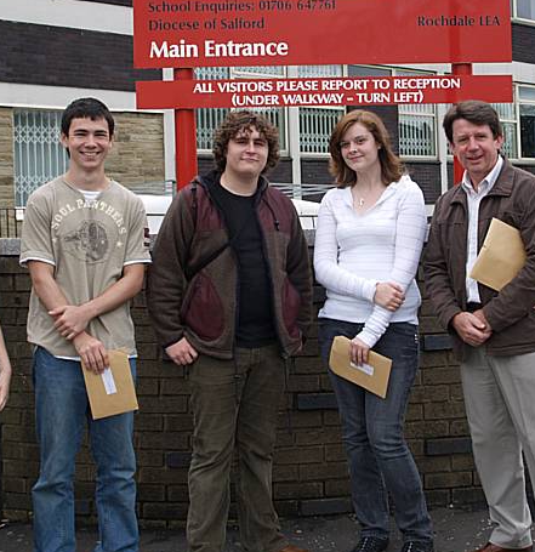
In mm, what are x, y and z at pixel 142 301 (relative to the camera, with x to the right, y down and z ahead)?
(-637, 130, 4619)

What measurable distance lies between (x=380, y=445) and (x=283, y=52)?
2.69 metres

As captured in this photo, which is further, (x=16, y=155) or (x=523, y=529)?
(x=16, y=155)

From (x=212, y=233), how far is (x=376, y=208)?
73cm

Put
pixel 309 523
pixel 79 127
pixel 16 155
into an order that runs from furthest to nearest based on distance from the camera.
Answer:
1. pixel 16 155
2. pixel 309 523
3. pixel 79 127

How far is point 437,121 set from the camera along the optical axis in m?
19.9

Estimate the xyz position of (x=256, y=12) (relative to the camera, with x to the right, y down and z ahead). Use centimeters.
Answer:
(-7, -161, 550)

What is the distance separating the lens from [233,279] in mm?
3888

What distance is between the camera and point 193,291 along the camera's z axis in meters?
3.89

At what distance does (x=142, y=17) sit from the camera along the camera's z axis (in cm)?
540

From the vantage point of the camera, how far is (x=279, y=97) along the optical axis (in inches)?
223

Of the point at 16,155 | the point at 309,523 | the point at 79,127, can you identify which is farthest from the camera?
the point at 16,155

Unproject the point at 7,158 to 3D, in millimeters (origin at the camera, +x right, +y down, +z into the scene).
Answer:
(-3944, -1786, 13603)

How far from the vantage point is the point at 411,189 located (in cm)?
402

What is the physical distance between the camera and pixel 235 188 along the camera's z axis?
157 inches

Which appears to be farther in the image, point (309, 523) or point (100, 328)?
point (309, 523)

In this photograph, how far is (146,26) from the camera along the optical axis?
17.7ft

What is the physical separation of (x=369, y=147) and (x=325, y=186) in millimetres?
12913

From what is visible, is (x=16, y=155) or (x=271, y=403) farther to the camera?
(x=16, y=155)

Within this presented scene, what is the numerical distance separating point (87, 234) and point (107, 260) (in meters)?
0.13

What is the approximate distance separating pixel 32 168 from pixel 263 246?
10834mm

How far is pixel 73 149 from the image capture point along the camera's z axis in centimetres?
378

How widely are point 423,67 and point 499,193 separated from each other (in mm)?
14111
